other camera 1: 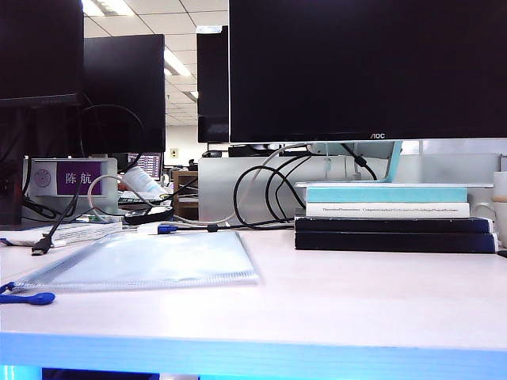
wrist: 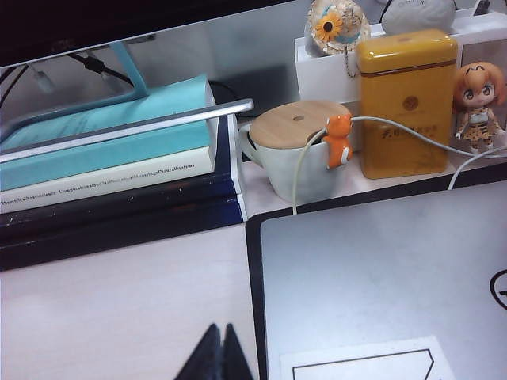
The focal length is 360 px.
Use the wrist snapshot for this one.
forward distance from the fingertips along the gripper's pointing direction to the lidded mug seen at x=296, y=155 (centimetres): 24.1
